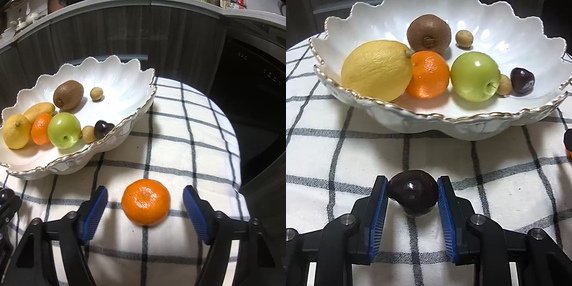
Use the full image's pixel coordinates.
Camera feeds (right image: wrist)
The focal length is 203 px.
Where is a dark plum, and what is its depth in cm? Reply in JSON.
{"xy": [413, 192], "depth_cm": 10.6}
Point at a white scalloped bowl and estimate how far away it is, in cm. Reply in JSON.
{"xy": [483, 127], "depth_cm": 11.4}
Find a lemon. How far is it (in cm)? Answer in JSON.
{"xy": [377, 70], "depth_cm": 13.9}
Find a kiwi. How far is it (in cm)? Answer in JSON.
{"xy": [429, 32], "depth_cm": 21.4}
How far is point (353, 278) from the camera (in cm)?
10.5
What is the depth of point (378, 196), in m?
0.096
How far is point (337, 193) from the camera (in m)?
0.147
